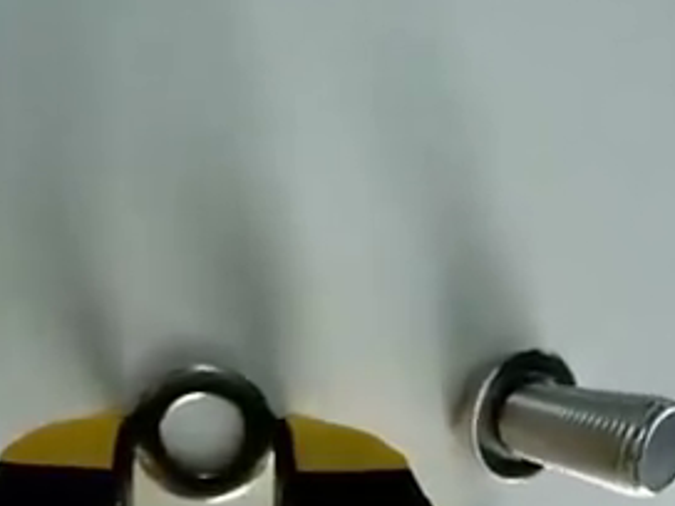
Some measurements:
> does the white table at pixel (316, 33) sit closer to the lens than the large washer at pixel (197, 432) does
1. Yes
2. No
2
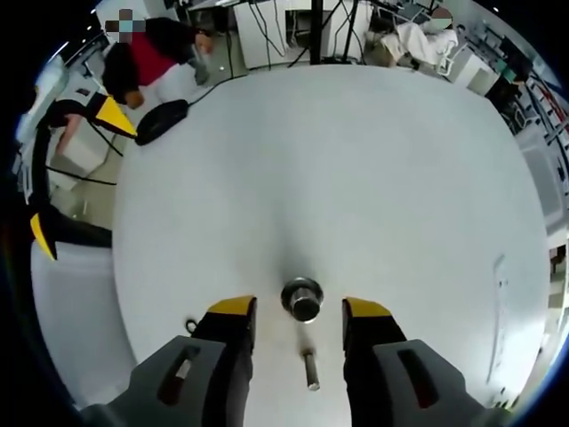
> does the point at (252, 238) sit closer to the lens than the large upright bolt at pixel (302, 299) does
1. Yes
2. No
2
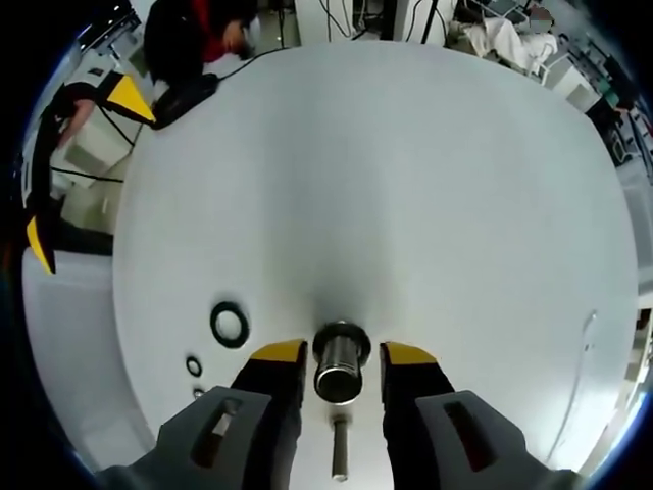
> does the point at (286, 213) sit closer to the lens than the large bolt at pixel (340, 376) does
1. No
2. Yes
1
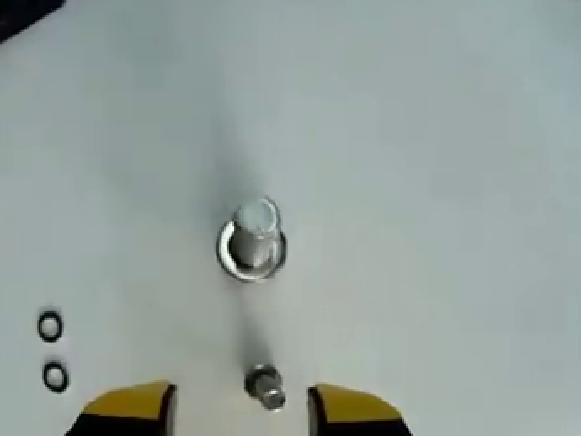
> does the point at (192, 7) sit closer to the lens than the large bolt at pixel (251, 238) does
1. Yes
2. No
2
